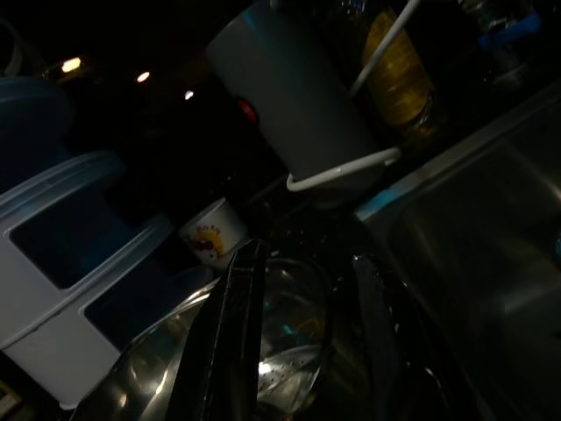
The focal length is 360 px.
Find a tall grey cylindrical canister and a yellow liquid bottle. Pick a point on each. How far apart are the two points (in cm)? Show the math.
Tall grey cylindrical canister: pixel (294, 92), depth ≈ 40.5 cm
Yellow liquid bottle: pixel (396, 74), depth ≈ 47.0 cm
Offset across the image ≈ 14.4 cm
Depth offset = 47.0 − 40.5 = 6.5 cm
Total distance = √(offset across the image² + depth offset²) = √(14.4² + 6.5²) = 15.8 cm
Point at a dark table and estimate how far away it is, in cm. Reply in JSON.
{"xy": [350, 224], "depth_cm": 43.0}
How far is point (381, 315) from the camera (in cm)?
7.8
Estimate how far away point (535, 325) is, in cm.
38.0
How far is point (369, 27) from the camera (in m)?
0.46
